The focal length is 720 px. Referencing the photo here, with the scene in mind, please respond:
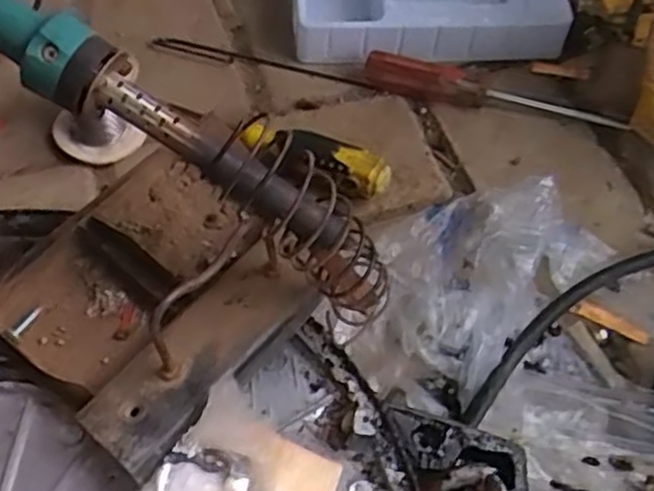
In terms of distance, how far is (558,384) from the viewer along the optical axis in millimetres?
340

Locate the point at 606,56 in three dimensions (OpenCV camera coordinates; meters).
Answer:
(0.184, -0.124, 0.482)

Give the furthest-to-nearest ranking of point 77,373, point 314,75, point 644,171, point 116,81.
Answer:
point 314,75 → point 644,171 → point 77,373 → point 116,81

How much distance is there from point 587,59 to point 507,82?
55 millimetres

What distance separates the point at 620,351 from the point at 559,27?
219 millimetres

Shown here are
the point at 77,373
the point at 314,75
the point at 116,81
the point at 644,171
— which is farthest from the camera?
the point at 314,75

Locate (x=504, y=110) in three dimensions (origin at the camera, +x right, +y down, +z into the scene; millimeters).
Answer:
(111, -84, 458)

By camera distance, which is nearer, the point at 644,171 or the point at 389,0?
the point at 644,171

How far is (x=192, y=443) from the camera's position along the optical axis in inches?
10.17

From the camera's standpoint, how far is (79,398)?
0.265m

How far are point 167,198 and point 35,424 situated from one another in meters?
0.107

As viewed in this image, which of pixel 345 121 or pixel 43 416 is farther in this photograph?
pixel 345 121

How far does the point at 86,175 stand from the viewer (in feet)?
1.419

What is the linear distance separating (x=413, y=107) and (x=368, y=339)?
0.187m

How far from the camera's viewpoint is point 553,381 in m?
0.341

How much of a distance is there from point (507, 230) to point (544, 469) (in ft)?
0.348

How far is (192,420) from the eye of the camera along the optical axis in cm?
26.0

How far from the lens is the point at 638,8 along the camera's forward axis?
509 millimetres

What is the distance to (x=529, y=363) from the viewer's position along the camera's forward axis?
34.6cm

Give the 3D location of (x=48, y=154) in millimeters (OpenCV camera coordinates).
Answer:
(-167, -55, 438)

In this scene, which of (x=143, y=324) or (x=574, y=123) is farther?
(x=574, y=123)

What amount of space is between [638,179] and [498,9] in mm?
145

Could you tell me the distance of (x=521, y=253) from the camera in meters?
0.335
